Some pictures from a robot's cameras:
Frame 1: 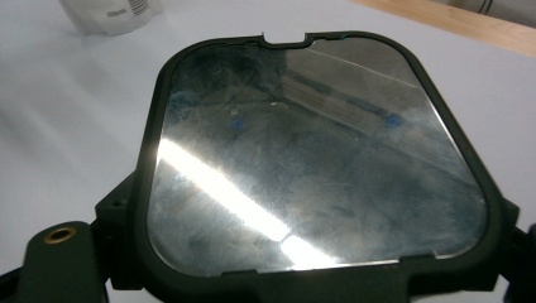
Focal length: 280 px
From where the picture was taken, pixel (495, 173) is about 0.19 metres away.
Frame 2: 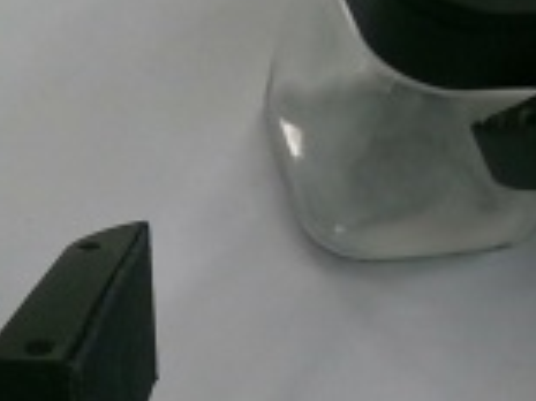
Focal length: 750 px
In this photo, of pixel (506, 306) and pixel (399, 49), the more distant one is pixel (506, 306).
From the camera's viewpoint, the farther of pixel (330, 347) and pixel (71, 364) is pixel (330, 347).
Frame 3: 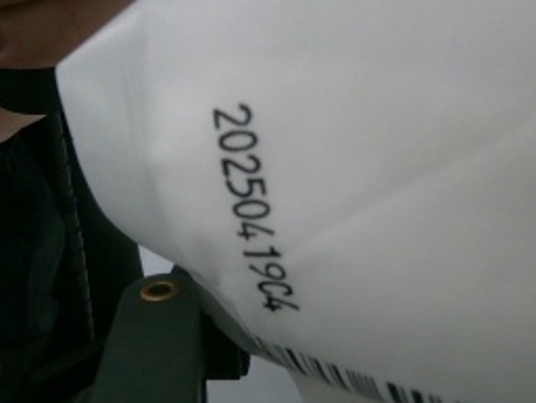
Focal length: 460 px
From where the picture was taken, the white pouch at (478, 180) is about 0.05 metres away.
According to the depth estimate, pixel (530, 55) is 0.05 metres from the camera.
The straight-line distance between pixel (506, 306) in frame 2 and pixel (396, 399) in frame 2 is 0.05 metres.
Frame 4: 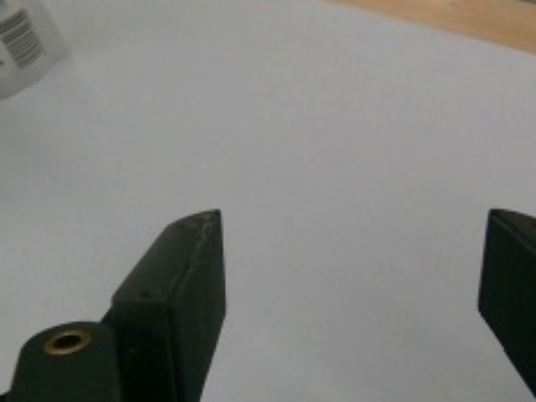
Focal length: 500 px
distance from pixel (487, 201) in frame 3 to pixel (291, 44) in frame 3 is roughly 0.03 metres
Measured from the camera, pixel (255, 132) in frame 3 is 0.06 metres away.
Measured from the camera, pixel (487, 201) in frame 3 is 0.05 metres away.
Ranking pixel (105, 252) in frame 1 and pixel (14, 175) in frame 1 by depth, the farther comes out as pixel (14, 175) in frame 1.
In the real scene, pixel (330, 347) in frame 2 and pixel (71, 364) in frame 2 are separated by 0.12 metres, point to point.
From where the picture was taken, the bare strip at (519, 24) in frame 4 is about 0.36 metres away.
